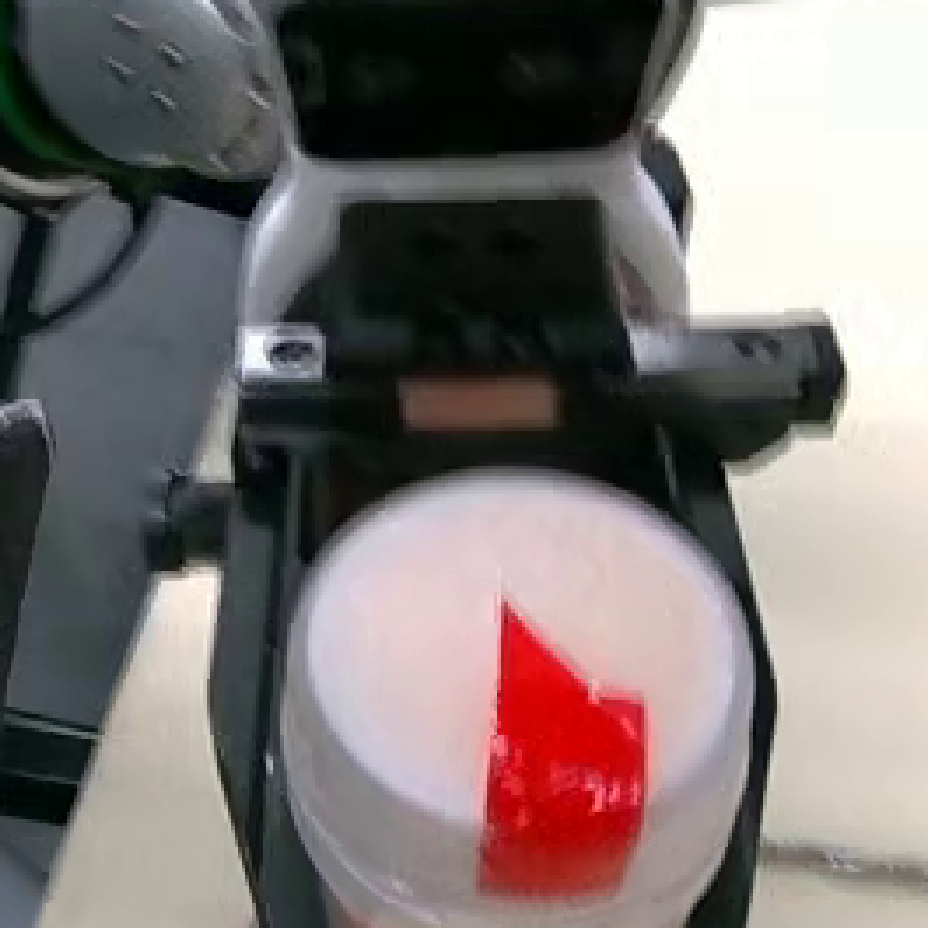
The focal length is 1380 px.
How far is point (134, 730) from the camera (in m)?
0.324
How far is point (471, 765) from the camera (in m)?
0.097
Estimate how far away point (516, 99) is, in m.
0.160
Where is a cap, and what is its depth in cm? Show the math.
Position in the image: (520, 649)
Endpoints: (285, 688), (749, 757)
Span in pixels = sqrt((749 - 285)^2 + (757 - 688)^2) = 469 px
Physical span ≈ 3.6 cm
Depth = focal length * physical span / span in pixels = 1380 * 3.6 / 469 = 10.6 cm
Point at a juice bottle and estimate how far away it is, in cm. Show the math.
Position in the image: (513, 719)
Endpoints: (296, 815), (713, 868)
Span in pixels = sqrt((713 - 296)^2 + (868 - 815)^2) = 420 px
Physical span ≈ 3.3 cm
Depth = focal length * physical span / span in pixels = 1380 * 3.3 / 420 = 10.8 cm
